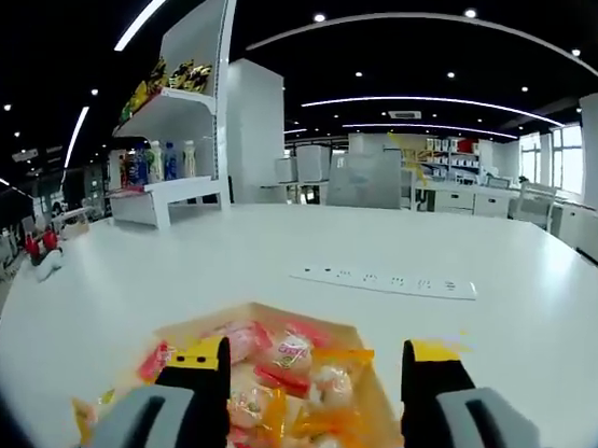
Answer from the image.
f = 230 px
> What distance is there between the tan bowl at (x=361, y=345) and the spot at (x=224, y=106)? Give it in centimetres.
109.0 centimetres
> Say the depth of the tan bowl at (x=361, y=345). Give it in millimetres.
155 millimetres
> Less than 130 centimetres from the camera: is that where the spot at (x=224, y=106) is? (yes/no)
yes
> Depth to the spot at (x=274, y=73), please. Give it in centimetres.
301.4 centimetres
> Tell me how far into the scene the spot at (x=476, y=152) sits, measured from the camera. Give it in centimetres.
446.6 centimetres
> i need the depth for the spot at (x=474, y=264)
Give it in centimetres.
33.0 centimetres
